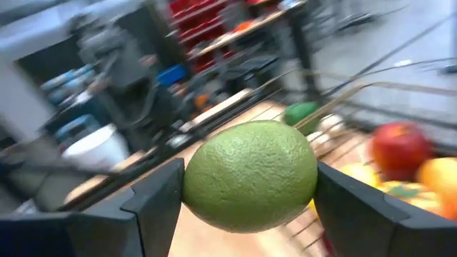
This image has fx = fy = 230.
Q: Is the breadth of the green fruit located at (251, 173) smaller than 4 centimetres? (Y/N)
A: N
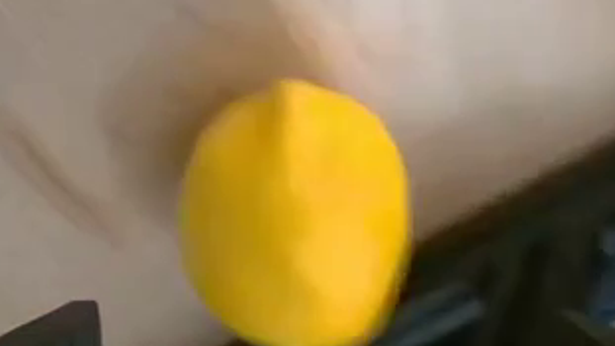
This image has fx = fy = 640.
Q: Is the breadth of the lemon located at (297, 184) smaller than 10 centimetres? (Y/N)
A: Y
